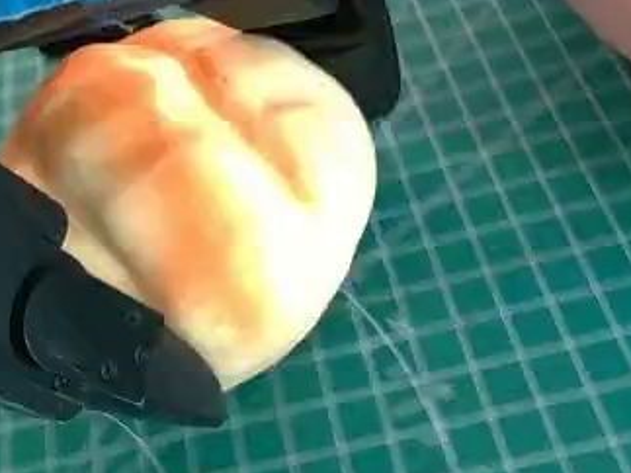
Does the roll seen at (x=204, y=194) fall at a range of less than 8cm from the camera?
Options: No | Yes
No
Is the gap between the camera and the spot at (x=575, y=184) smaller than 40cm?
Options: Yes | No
Yes
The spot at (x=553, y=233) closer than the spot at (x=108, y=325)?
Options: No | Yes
No
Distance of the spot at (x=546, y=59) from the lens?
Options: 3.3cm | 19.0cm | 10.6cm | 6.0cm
19.0cm
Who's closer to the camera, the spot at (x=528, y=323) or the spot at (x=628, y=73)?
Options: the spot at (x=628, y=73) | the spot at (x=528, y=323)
the spot at (x=528, y=323)
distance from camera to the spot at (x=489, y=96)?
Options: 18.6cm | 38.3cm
18.6cm
